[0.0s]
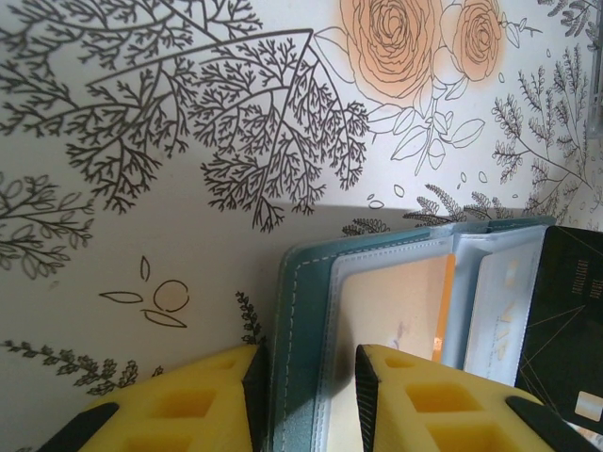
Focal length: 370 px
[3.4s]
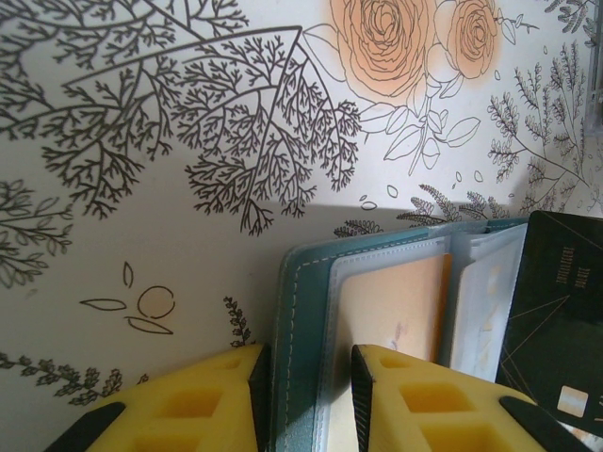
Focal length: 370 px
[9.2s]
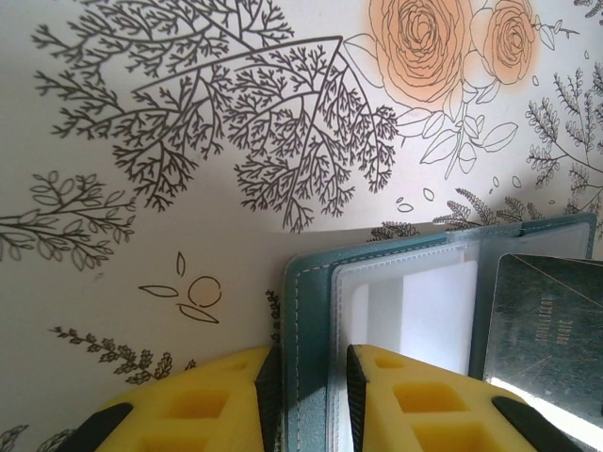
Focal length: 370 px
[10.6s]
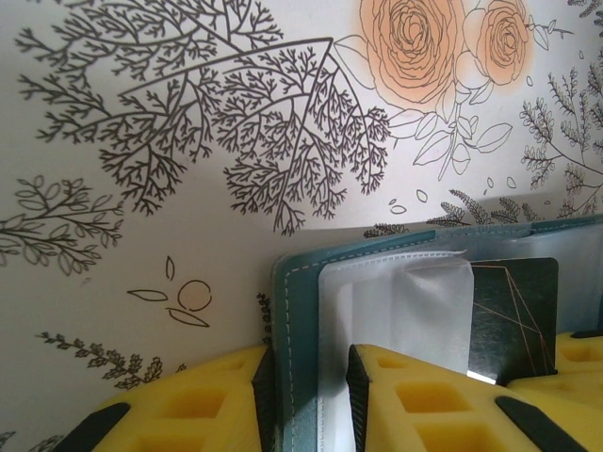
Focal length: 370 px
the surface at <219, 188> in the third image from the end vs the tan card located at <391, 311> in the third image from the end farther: tan card located at <391, 311> in the third image from the end
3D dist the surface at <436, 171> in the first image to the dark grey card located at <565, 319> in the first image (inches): 3.9
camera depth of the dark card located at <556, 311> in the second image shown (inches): 5.7
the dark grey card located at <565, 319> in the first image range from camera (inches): 6.2
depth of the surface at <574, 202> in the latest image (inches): 6.4
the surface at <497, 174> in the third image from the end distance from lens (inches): 5.7
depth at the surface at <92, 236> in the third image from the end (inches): 2.6
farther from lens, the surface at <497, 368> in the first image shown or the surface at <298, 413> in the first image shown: surface at <497, 368> in the first image shown
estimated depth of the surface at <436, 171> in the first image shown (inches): 4.8
